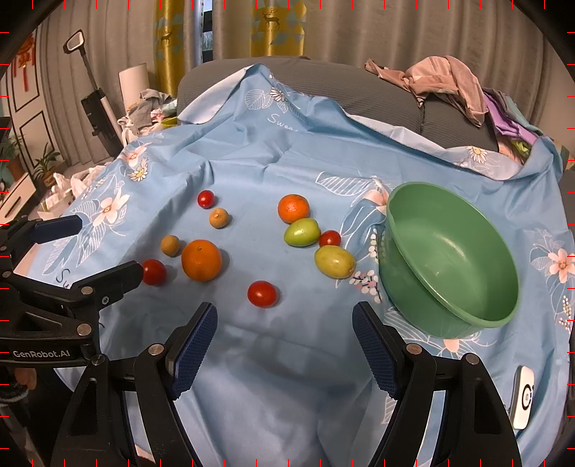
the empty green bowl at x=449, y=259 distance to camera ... 26.0 centimeters.
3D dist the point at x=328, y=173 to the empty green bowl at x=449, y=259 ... 22.9 centimeters.
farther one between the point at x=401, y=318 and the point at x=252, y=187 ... The point at x=252, y=187.
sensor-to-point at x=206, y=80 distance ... 51.3 centimeters.
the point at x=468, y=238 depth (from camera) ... 24.8 centimeters.
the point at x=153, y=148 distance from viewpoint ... 39.9 centimeters.
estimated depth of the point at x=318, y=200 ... 32.7 centimeters.
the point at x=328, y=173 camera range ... 32.9 centimeters.
